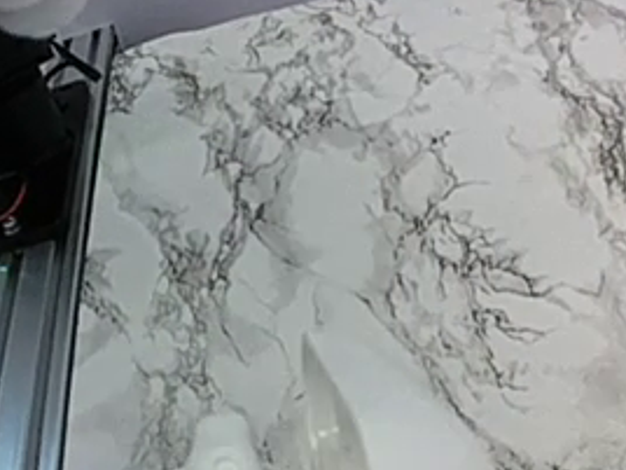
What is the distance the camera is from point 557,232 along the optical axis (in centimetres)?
39.4

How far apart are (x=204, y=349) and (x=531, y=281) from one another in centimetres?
15.9

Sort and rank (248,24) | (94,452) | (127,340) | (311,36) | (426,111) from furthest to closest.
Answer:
1. (248,24)
2. (311,36)
3. (426,111)
4. (127,340)
5. (94,452)

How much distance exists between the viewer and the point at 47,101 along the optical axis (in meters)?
0.522

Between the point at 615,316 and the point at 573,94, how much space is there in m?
0.188

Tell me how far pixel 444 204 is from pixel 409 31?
0.689 feet

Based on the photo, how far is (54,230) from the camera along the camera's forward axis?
47.9 centimetres

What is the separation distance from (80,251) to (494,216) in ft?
0.779

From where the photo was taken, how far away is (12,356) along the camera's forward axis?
405 millimetres

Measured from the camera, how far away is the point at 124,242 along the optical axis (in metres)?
0.459

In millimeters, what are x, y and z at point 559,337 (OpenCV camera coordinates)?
(109, 44, 344)

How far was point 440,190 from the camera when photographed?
0.438 metres

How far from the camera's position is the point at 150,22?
28.38 inches

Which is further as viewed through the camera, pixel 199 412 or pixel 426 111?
pixel 426 111

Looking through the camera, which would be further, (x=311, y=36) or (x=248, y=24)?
(x=248, y=24)

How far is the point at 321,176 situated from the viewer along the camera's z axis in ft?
1.539

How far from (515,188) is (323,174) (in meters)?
0.112

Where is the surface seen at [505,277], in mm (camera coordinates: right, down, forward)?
(92, 20, 379)

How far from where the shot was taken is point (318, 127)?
51.1cm

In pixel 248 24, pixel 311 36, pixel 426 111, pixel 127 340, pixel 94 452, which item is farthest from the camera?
pixel 248 24

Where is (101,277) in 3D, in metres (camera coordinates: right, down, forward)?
(-0.118, 0.023, 0.438)

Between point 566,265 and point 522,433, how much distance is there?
99 mm

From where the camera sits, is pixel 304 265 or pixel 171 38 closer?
pixel 304 265
